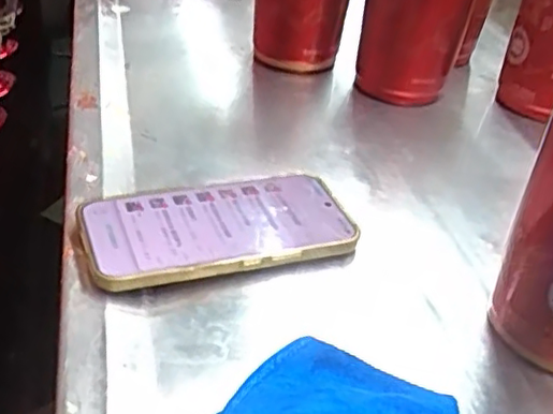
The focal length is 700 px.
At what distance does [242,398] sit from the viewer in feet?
1.007

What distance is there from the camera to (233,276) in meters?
0.399

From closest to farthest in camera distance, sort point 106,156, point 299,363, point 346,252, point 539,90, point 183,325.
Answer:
point 299,363 → point 183,325 → point 346,252 → point 106,156 → point 539,90

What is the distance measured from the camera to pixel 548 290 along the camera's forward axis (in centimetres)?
33.8

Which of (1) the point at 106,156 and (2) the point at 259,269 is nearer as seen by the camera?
(2) the point at 259,269

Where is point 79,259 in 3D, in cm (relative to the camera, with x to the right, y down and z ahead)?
(-11.0, 2.9, 38.5)

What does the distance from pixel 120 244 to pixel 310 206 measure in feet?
0.393

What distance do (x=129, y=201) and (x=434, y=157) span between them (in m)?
0.233

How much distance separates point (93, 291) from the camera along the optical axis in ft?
1.213

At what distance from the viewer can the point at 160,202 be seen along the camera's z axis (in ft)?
1.386

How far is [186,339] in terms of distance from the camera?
1.174 feet

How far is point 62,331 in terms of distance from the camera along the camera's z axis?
0.343 metres

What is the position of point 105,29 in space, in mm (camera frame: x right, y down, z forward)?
(-153, -159, 622)

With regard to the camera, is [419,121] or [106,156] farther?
[419,121]

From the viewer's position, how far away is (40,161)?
1020 mm

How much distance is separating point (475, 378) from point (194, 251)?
162 mm

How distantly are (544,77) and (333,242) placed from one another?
0.245m

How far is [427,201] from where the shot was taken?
0.482m

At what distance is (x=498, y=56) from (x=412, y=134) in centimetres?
14.5

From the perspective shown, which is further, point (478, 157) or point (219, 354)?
point (478, 157)

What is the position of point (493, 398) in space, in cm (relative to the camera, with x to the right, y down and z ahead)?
(10.5, 9.3, 34.9)

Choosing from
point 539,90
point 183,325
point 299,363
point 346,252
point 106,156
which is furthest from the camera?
point 539,90

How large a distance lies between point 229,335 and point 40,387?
1.509 ft
